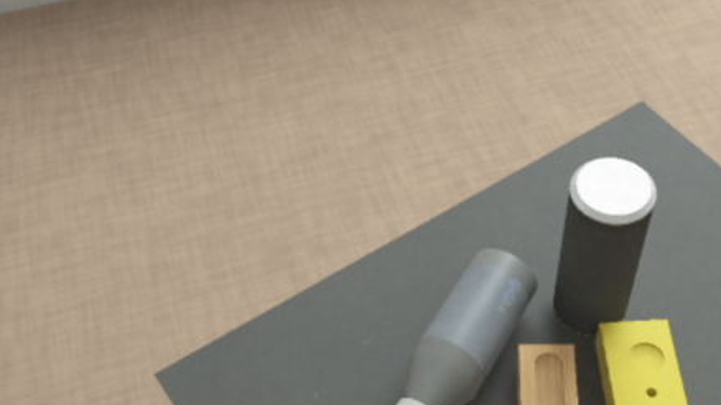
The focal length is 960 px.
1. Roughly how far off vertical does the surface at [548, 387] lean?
90°
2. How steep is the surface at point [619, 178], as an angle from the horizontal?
0°
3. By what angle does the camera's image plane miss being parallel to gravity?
50°
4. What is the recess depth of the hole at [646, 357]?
3 mm
